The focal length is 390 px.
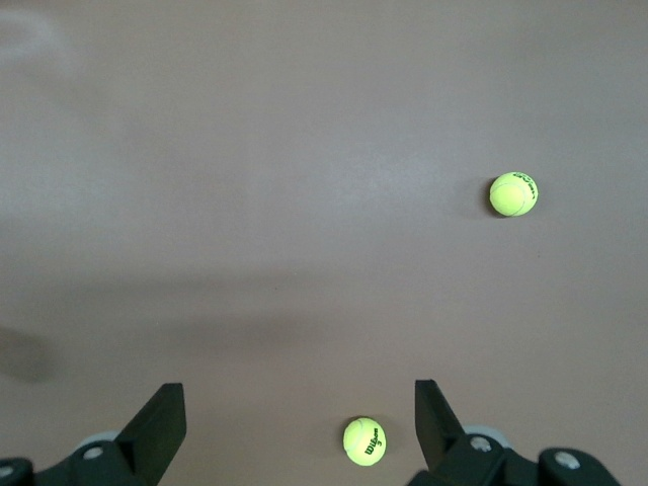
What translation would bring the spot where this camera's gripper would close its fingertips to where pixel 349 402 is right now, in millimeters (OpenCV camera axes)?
(50, 203, 487)

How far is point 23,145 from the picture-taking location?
2.040 feet

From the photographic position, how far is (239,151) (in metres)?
0.621

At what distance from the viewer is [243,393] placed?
65.0 centimetres

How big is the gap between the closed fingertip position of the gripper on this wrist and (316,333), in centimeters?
48.7

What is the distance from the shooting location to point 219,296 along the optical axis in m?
0.639

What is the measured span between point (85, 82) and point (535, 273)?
2.569 ft

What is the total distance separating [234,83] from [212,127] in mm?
77

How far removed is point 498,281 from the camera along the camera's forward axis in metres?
0.636

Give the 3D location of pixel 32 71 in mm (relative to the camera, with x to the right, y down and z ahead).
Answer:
(-464, -274, 613)

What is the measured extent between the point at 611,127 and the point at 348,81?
0.422 metres

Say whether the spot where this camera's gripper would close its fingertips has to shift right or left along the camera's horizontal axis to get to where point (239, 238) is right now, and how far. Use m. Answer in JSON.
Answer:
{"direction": "left", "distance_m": 0.129}

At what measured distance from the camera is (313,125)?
0.618 meters

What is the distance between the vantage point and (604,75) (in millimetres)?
609

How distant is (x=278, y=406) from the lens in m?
0.652

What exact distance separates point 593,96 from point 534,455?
1.953 feet

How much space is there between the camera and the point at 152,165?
2.046ft

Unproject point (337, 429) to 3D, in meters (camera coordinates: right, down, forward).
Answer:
(0.019, 0.311, 0.655)

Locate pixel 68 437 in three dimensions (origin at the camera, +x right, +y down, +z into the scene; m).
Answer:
(-0.437, 0.327, 0.657)

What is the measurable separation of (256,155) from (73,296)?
0.381 meters

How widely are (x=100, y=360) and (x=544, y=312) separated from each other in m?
0.738

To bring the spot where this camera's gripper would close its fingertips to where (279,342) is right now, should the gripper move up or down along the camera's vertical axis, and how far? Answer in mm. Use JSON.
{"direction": "down", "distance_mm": 102}
